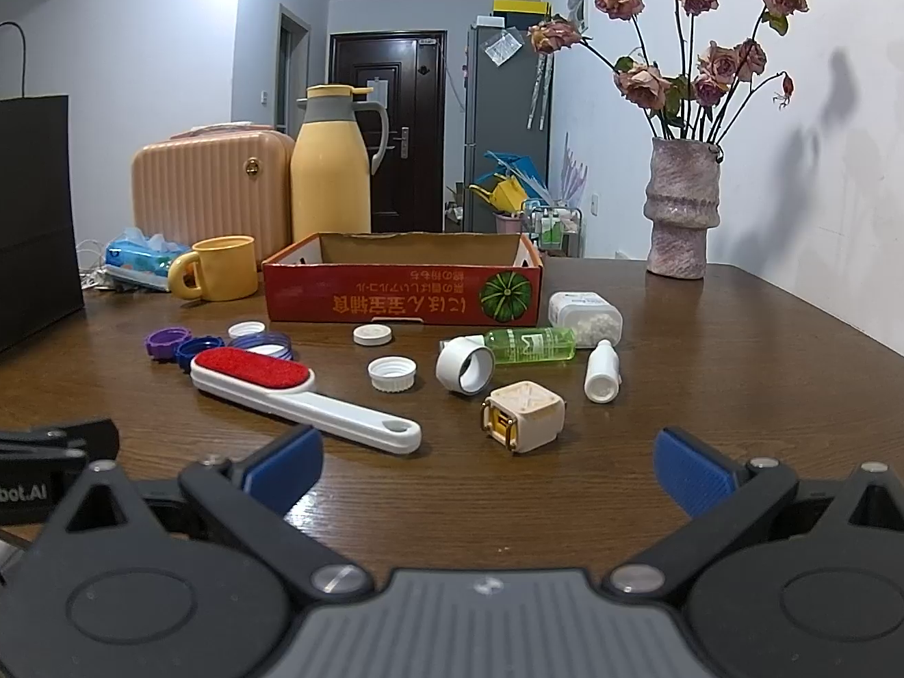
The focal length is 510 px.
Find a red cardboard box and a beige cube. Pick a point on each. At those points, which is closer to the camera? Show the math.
Red cardboard box: at (330, 277), depth ~ 56.7 cm
Beige cube: at (521, 416), depth ~ 33.9 cm
Comparison: 33.9 < 56.7
Answer: beige cube
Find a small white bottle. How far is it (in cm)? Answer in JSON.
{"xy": [600, 385], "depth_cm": 41.7}
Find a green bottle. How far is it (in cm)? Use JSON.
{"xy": [513, 345], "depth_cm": 48.1}
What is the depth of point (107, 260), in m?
0.656
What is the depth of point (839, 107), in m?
0.627
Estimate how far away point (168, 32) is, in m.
2.407
